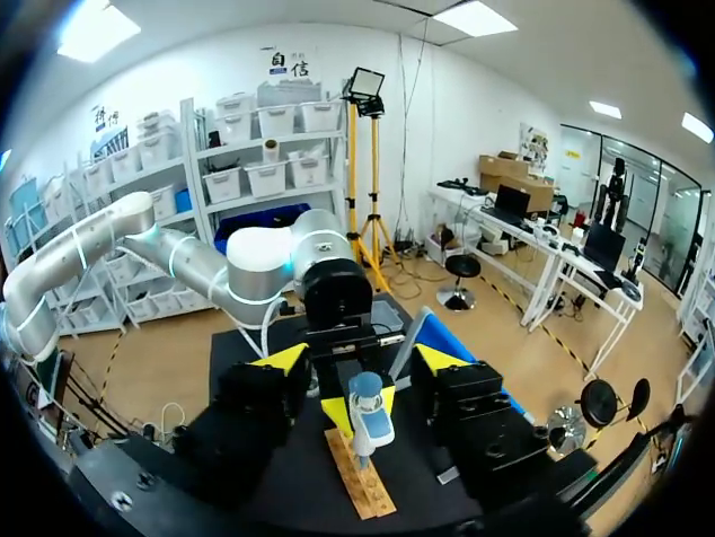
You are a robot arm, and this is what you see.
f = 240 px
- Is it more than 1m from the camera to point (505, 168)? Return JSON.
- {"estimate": true}
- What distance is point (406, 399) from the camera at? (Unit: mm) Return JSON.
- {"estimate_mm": 534}
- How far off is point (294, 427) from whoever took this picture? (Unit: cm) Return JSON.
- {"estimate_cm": 47.1}
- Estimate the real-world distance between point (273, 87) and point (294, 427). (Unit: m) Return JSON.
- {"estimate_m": 2.377}
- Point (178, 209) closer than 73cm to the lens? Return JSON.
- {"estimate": false}
